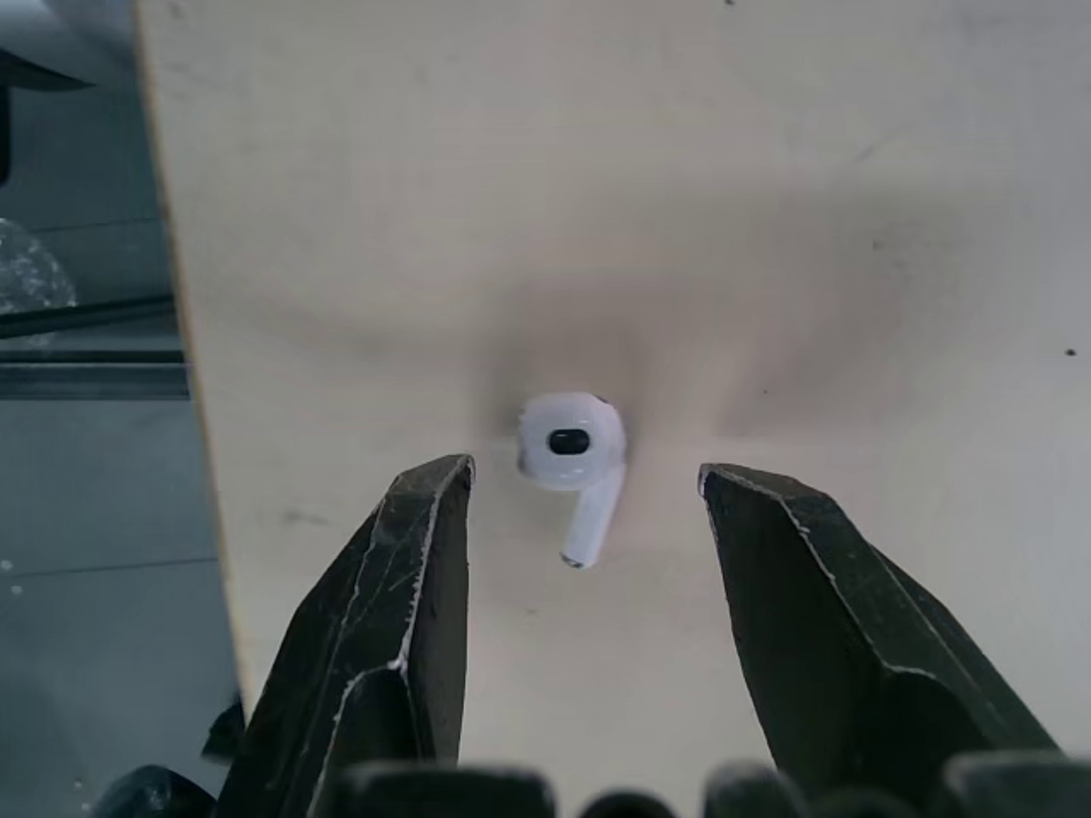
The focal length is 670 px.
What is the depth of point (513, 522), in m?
0.108
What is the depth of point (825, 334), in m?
0.099
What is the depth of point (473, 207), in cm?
9.3
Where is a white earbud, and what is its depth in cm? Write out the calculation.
Location: (570, 430)
Endpoints: (532, 479), (623, 479)
Size in pixels = 623 - 532 = 91 px
Physical size ≈ 1.4 cm
Depth = focal length · physical size / size in pixels = 670 · 1.4 / 91 = 10.3 cm
